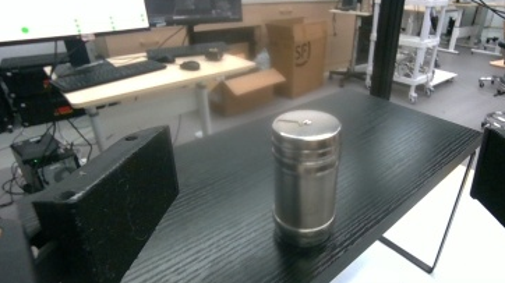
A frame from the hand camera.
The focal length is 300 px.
the shaker at (x=306, y=173) distance to camera: 16.8 cm
the shaker at (x=306, y=173) breadth: 3.7 cm
the shaker at (x=306, y=173) size along longest axis: 8.7 cm
